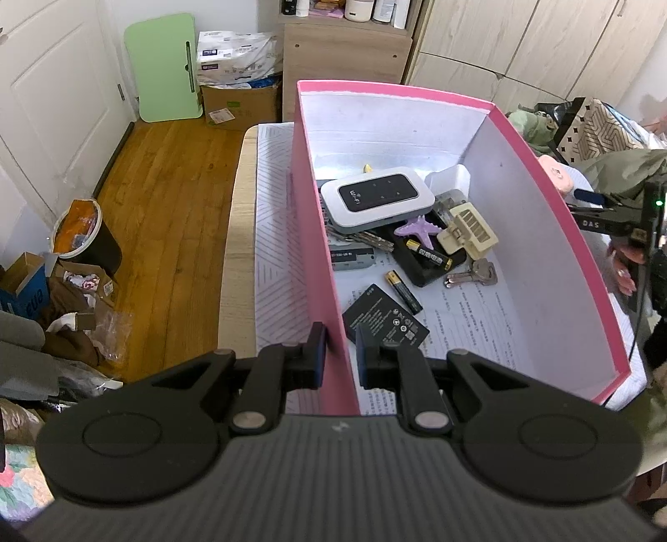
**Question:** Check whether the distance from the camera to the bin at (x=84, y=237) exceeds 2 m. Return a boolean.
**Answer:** false

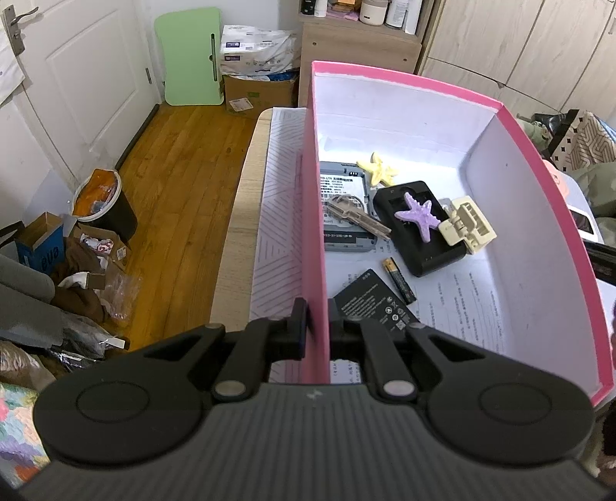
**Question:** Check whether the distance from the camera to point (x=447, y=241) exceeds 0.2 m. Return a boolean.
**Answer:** true

